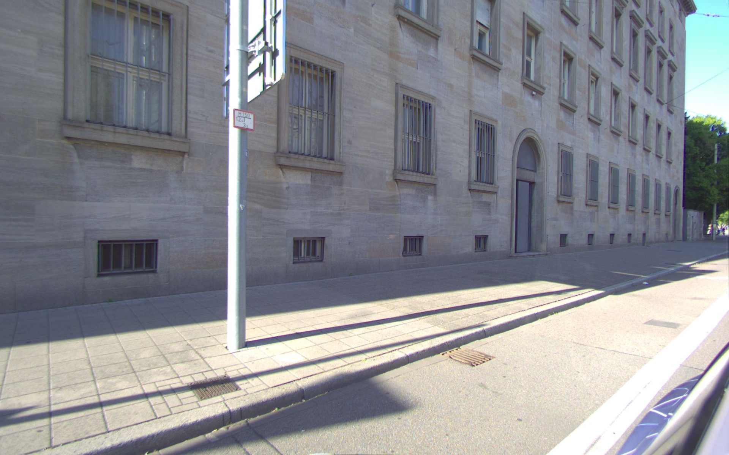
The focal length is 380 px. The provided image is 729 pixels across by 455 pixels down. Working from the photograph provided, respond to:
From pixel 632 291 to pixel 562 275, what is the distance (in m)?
1.63

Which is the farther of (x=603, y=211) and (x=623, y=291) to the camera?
(x=603, y=211)

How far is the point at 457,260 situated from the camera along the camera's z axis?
11442 mm

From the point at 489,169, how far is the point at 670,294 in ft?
20.0

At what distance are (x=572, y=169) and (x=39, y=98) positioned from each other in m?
18.2

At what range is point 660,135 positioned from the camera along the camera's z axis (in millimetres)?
26905

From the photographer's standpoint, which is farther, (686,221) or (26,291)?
(686,221)

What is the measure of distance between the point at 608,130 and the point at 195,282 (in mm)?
21803

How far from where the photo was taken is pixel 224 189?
687 centimetres

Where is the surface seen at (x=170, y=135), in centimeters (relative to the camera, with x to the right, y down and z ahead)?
(-309, -138, 616)

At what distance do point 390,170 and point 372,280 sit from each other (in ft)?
9.54

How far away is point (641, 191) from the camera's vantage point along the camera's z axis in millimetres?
24115

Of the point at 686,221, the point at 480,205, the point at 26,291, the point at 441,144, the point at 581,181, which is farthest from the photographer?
the point at 686,221

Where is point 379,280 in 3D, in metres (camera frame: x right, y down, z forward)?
(0.43, 1.20, 8.23)

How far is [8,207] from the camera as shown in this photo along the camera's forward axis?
501 centimetres

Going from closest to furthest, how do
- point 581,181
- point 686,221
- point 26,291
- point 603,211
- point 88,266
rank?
point 26,291 < point 88,266 < point 581,181 < point 603,211 < point 686,221

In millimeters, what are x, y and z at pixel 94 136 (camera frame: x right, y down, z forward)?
(-3882, -1225, 5521)

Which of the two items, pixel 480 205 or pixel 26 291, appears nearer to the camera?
pixel 26 291

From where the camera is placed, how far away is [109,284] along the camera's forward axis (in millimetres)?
5732

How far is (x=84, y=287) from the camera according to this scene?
554cm

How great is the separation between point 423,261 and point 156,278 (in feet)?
21.7

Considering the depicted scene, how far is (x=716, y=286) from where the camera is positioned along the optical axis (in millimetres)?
9469

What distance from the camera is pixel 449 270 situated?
9.97 m
